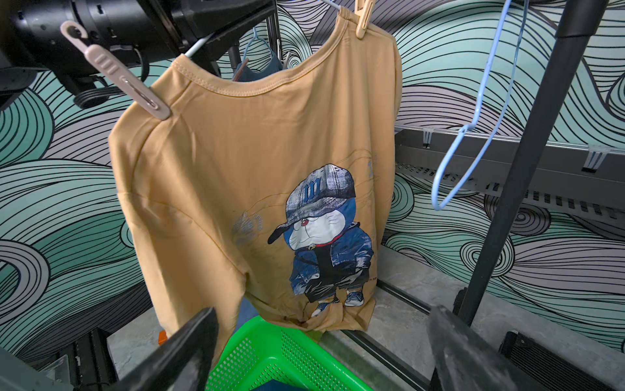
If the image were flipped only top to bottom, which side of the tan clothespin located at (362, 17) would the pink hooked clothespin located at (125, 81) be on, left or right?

Left

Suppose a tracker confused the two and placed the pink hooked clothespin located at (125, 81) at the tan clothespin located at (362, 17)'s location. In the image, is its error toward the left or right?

Right

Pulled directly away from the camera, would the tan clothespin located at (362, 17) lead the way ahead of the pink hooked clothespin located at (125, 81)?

Yes

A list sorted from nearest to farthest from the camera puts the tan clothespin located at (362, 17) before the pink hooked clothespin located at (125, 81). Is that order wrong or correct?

Wrong

